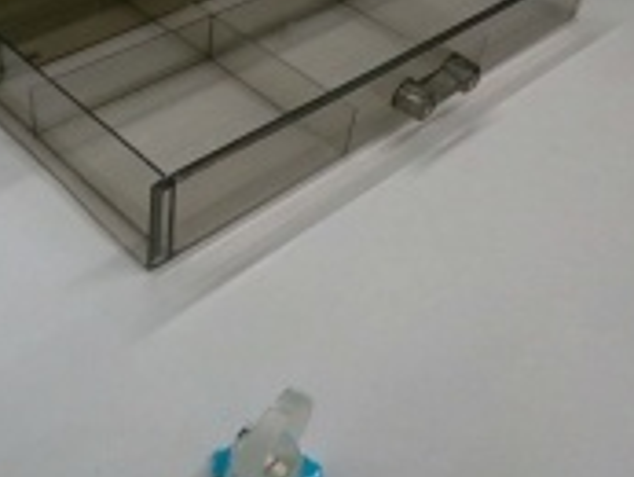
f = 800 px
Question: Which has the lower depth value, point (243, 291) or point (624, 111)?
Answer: point (243, 291)

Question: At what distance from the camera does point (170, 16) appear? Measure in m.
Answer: 0.305

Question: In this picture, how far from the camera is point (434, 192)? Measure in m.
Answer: 0.253

